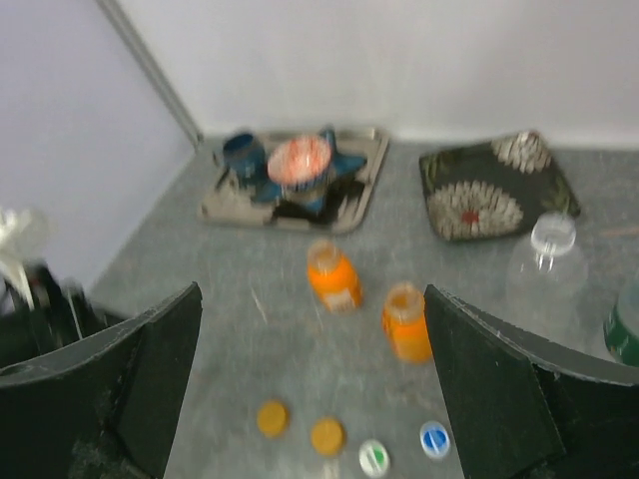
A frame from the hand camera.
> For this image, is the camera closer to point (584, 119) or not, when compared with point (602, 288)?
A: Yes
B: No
B
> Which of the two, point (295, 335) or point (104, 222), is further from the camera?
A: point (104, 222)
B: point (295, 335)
A
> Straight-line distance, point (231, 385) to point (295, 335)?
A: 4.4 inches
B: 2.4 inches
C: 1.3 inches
A
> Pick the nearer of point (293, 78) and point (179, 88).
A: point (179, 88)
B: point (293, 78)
B
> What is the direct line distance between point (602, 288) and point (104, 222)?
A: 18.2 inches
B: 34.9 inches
B
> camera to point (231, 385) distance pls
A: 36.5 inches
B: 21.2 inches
B
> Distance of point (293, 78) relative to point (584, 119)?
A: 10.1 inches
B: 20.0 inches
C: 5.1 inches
B
